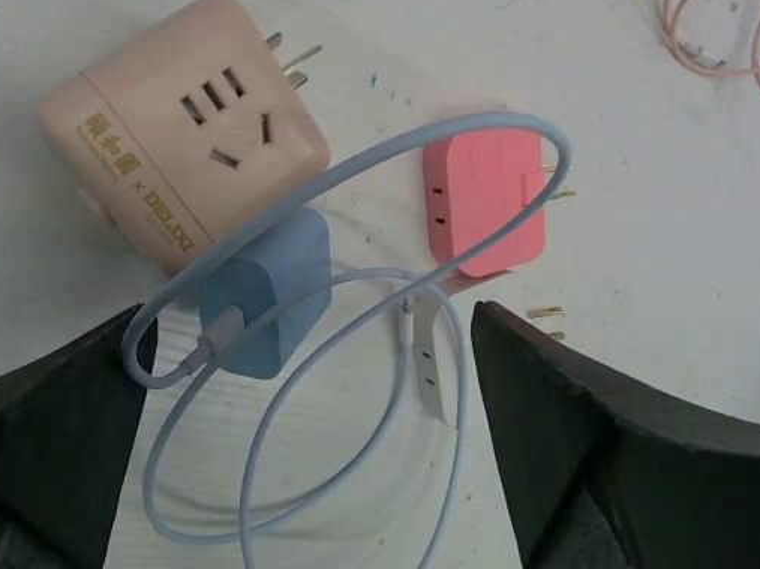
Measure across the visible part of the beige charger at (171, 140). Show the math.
Actual size ≈ 5.9 cm
Opposite edges: (87, 200), (279, 66)
Size in the image = √((279 − 87)² + (200 − 66)²) = 234 px
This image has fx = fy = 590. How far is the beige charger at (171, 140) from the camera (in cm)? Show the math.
Depth = focal length × actual size ÷ size in the image = 590 × 5.9 ÷ 234 = 14.9 cm
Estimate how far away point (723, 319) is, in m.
0.37
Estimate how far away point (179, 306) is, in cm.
20.3
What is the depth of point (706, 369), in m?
0.37
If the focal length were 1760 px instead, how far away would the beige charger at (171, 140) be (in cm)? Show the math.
Depth = focal length × actual size ÷ size in the image = 1760 × 5.9 ÷ 234 = 44.4 cm
